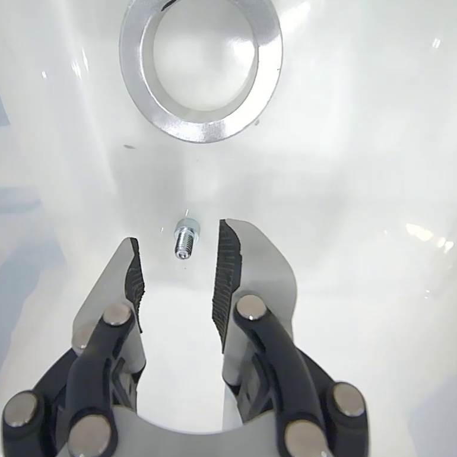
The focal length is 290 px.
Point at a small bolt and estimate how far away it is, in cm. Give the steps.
Pixel: (185, 238)
Endpoints: (186, 217), (186, 259)
Size in pixels = 259 - 217 = 42 px
Actual size: about 2.1 cm
Depth = focal length * actual size / size in pixels = 290 * 2.1 / 42 = 14.5 cm
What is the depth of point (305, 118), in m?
0.107
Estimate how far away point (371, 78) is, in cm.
9.6
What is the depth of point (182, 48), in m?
0.097
